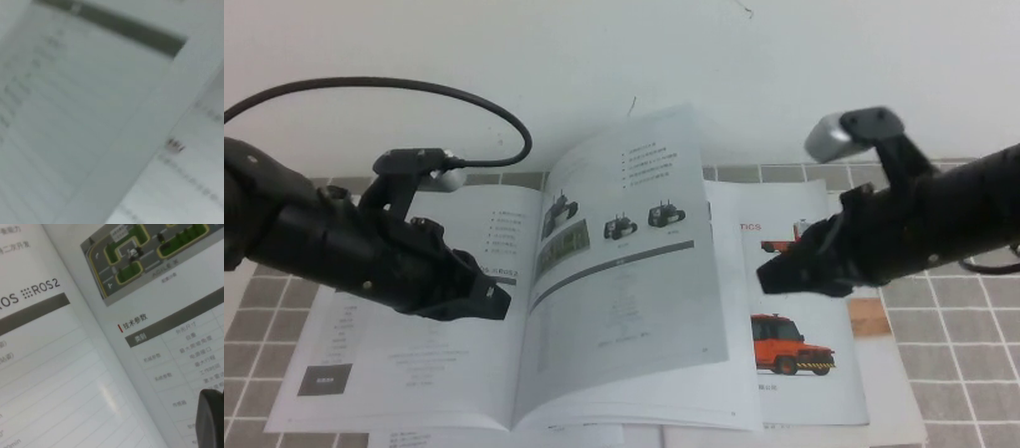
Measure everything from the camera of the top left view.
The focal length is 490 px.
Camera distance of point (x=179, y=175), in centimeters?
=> Maybe 23.1 centimeters.
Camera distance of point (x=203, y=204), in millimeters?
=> 223 millimeters, roughly.
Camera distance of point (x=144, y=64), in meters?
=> Its depth is about 0.210 meters.
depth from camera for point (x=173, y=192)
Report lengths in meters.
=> Depth: 0.229 meters.
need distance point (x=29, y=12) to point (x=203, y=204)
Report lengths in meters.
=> Just about 0.159 meters.
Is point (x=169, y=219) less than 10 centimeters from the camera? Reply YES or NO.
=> NO
